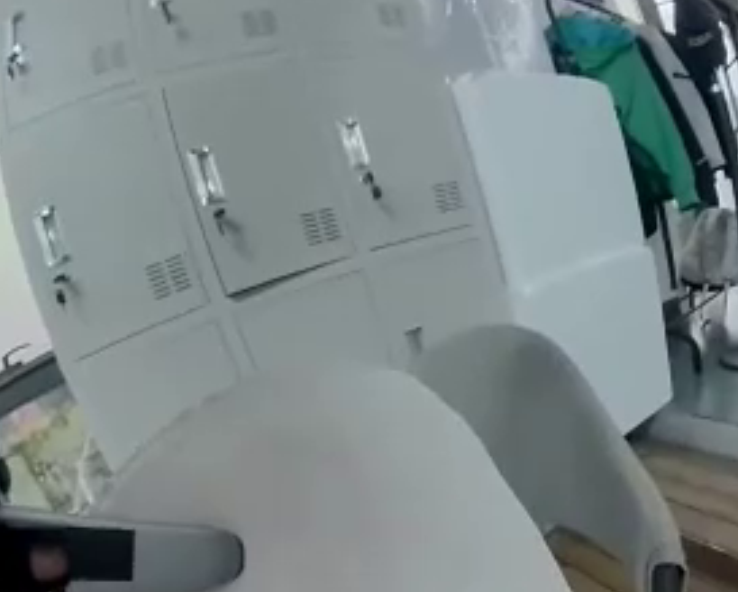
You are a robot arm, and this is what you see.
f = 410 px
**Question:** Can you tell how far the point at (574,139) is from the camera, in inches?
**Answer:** 38.9 in, roughly.

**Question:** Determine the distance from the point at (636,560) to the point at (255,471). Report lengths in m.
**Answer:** It comes to 0.334 m.

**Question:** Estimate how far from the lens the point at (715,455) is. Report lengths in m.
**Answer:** I'd say 0.831 m.

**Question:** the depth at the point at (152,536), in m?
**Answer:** It's about 0.136 m away.

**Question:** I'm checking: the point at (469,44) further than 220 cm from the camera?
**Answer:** no

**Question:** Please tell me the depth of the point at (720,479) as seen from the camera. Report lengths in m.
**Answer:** Its depth is about 0.735 m.

